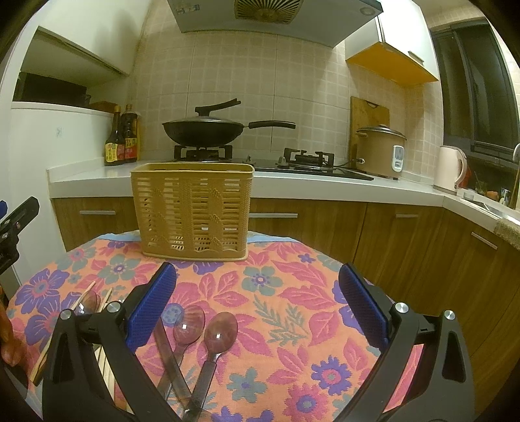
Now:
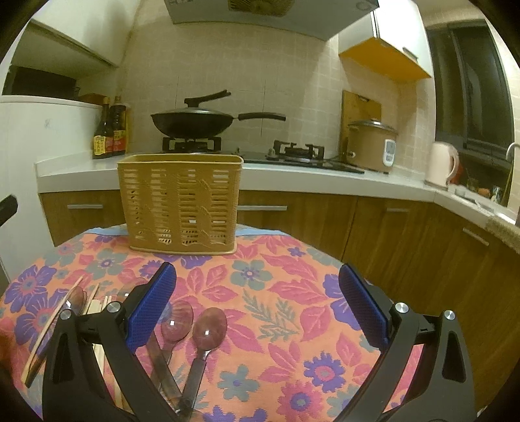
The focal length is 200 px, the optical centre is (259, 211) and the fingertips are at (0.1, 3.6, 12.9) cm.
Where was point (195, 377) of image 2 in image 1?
[205, 378]
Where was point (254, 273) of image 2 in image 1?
[265, 279]
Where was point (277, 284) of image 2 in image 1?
[287, 290]
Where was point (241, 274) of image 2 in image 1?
[252, 280]
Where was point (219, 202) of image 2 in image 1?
[230, 209]
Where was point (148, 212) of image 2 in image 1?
[161, 219]
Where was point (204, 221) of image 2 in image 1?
[216, 228]
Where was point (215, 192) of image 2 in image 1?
[227, 200]
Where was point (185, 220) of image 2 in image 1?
[197, 227]
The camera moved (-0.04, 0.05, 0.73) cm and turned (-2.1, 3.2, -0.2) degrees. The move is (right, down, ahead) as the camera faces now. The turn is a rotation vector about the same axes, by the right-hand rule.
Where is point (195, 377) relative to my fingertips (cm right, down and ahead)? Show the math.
In image 1: (205, 378)
Lens distortion: too large to triangulate
Depth by eye ~ 12.2 cm
Right of the camera ~ -5.6 cm
Down from the camera ~ 14.4 cm
Offset = (right, down, depth) - fingertips = (-5.6, 14.4, 12.2) - (0.1, 3.6, 12.9) = (-5.7, 10.8, -0.7) cm
Would closing now pinch that exact spot? no
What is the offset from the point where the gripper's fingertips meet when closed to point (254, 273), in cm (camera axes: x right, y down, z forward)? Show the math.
In image 1: (265, 279)
Lens distortion: small
Without the rotation = (265, 279) rotated by (2.1, -3.2, 0.2) degrees = (254, 271)
Disparity in y = 271 - 273 = -2 px, too small to triangulate
Depth by eye ~ 27.4 cm
Right of the camera ~ -0.6 cm
Down from the camera ~ 8.8 cm
Offset = (right, down, depth) - fingertips = (-0.6, 8.8, 27.4) - (0.1, 3.6, 12.9) = (-0.7, 5.2, 14.5) cm
Would closing now pinch that exact spot? no
